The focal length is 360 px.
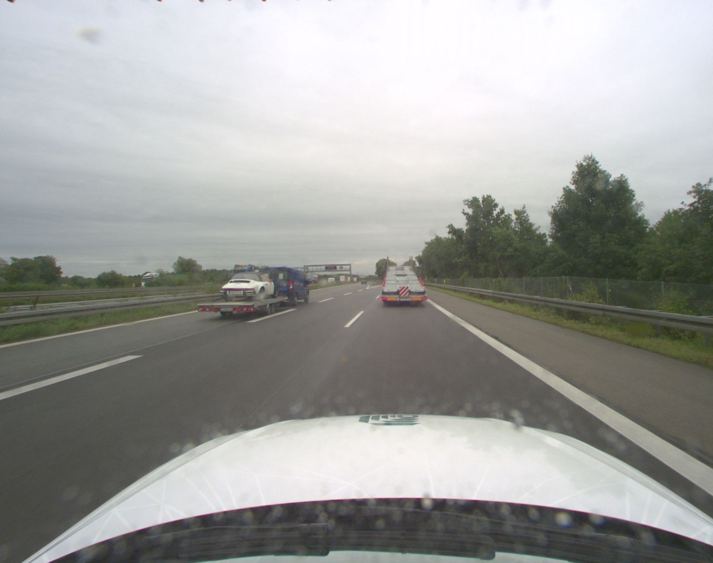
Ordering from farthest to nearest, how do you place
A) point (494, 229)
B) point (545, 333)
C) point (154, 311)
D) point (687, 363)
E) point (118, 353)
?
point (494, 229) > point (154, 311) > point (545, 333) > point (118, 353) > point (687, 363)

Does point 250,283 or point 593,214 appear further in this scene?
point 593,214

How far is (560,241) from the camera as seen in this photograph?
3249cm

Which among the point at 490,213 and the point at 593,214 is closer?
the point at 593,214

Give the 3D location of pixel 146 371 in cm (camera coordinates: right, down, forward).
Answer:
(-340, 146, 627)

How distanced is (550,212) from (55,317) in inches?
1347

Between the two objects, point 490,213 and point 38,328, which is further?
point 490,213

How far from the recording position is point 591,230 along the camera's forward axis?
89.5 ft

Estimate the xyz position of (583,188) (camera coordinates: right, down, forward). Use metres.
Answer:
(19.35, -7.83, 29.43)

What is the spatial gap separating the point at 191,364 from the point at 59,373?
75.2 inches

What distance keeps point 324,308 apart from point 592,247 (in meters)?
21.7

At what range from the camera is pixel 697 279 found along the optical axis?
1309 cm

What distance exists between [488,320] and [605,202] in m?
23.6

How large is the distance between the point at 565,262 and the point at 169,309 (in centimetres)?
2700

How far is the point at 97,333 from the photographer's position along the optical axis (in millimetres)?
11151

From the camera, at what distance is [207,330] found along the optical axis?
37.1ft

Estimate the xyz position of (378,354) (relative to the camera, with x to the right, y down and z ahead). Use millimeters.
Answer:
(483, 1442, 7271)

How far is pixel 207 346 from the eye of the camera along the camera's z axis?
8.49 metres

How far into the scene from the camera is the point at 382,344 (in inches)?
330

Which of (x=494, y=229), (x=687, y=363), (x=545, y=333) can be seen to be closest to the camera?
(x=687, y=363)

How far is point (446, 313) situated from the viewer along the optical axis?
50.6 feet

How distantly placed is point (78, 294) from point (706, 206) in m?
42.0

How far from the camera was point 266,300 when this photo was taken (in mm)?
16018
